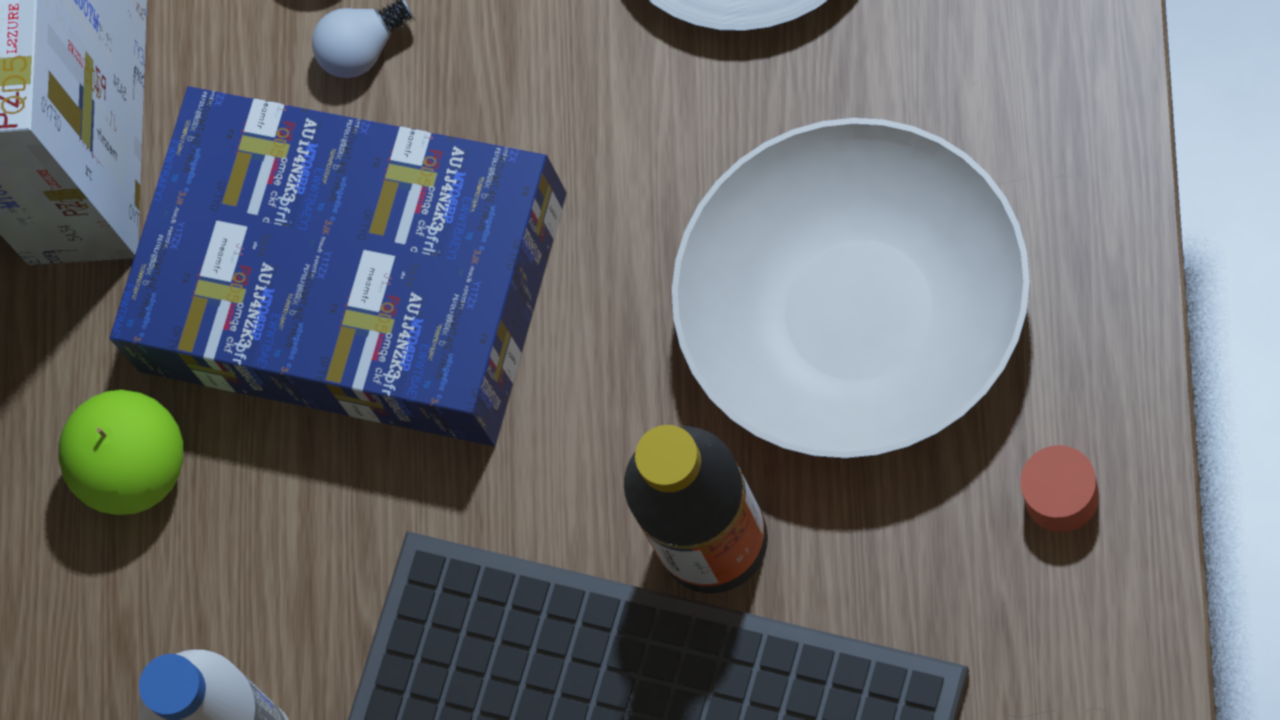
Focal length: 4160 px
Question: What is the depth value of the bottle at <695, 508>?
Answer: Roughly 6.6 ft.

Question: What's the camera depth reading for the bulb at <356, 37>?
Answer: Roughly 7.3 ft.

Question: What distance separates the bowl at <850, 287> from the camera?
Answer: Roughly 7.1 ft.

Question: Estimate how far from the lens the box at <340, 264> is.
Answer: Roughly 7.1 ft.

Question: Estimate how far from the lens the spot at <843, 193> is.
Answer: Roughly 7.1 ft.

